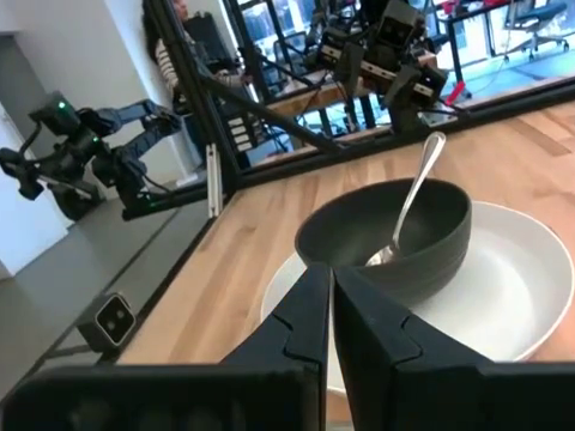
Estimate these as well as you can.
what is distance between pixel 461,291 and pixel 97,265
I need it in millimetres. 3185 mm
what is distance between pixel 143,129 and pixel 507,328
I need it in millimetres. 845 mm
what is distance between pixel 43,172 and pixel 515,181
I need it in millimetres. 854 mm
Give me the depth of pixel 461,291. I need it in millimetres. 328 mm
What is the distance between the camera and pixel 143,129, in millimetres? 904 mm
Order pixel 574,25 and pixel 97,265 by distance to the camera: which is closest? Pixel 97,265
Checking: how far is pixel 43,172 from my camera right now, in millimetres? 812 mm
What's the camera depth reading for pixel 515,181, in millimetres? 463 mm
